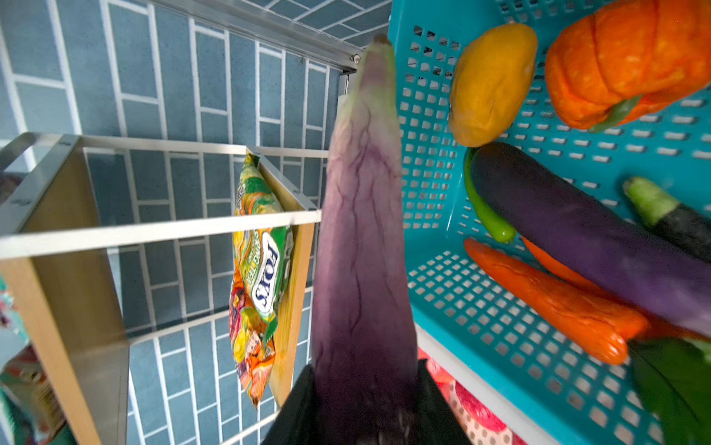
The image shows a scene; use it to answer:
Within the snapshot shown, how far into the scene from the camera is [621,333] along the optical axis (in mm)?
149

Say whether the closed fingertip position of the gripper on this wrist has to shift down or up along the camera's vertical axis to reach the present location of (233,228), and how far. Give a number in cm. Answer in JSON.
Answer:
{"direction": "up", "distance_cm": 5.3}

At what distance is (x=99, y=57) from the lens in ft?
0.957

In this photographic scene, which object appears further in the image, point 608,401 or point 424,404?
point 608,401

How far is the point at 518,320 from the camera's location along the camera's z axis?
19.8 cm

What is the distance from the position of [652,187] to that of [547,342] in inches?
4.59

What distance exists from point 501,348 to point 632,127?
17.3 centimetres

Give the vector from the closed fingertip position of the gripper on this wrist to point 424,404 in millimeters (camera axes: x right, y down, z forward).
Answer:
(19, -4, -22)

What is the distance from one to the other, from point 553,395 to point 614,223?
0.105 meters

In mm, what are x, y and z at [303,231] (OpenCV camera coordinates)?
(-55, 0, 236)

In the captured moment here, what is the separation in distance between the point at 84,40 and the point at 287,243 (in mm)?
327

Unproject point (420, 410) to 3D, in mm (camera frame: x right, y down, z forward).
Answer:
(17, 49, 73)

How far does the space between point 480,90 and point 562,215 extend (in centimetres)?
10.4

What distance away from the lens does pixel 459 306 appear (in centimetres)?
21.2

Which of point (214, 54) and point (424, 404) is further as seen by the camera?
point (214, 54)

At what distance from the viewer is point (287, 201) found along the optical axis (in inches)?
9.96

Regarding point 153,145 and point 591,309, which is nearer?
point 591,309

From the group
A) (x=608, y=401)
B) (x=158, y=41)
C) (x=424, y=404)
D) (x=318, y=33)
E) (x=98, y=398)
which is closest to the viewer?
(x=424, y=404)

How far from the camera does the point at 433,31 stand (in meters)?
0.210

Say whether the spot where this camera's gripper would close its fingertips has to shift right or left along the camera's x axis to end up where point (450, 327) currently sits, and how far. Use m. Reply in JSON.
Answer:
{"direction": "right", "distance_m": 0.070}

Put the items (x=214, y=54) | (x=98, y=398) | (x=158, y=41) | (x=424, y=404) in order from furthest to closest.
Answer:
(x=214, y=54), (x=158, y=41), (x=98, y=398), (x=424, y=404)

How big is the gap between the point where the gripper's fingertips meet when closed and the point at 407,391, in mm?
28

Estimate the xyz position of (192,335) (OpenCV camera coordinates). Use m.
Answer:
(-0.304, 0.175, 0.451)

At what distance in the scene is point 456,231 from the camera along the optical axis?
0.290m

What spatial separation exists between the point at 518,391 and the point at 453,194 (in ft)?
0.606

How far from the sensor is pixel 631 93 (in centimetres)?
13.7

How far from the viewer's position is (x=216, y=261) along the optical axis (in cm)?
43.6
